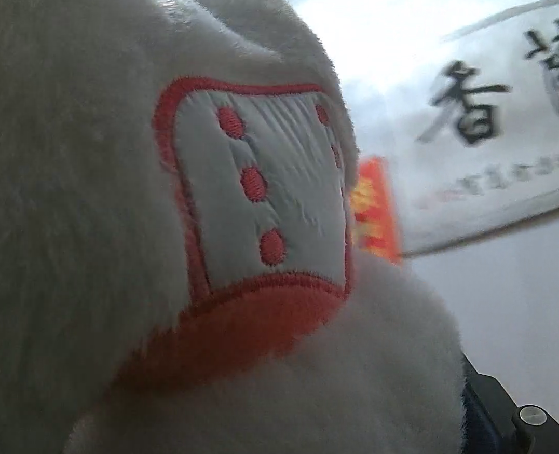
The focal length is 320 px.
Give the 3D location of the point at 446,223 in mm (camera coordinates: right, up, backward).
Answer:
(536, 9, -932)

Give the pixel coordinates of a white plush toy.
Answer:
(86, 197)

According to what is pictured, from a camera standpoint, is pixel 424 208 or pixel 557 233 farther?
pixel 424 208

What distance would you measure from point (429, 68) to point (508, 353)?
113.5 centimetres

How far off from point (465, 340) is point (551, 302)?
28.7 centimetres

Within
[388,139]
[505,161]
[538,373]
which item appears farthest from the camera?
[388,139]

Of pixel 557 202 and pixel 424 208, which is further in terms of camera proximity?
pixel 424 208

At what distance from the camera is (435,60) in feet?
3.73

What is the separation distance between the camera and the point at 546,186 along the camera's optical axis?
0.74 m

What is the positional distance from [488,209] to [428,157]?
0.974 feet

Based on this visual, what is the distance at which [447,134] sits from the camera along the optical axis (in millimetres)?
1018

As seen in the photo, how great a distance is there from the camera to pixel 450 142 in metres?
1.00

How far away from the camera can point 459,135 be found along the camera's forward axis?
3.244 feet

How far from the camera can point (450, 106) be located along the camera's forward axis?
3.419 feet

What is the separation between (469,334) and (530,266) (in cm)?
27.1

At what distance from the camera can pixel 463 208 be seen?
0.91 meters

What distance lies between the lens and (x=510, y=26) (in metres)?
0.93

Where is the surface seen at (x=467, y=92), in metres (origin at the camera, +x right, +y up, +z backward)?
(0.724, 0.517, -1.006)
